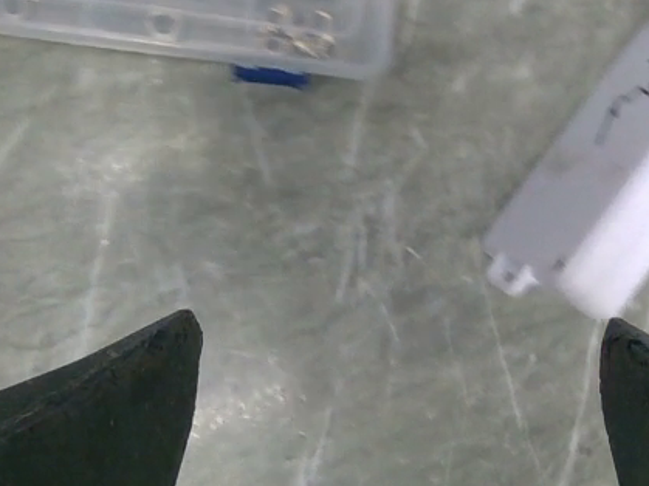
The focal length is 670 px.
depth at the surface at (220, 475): 30.7 cm.
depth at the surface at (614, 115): 26.6 cm.
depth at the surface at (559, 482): 33.0 cm.
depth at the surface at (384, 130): 29.1 cm.
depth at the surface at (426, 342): 30.9 cm.
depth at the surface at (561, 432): 32.5 cm.
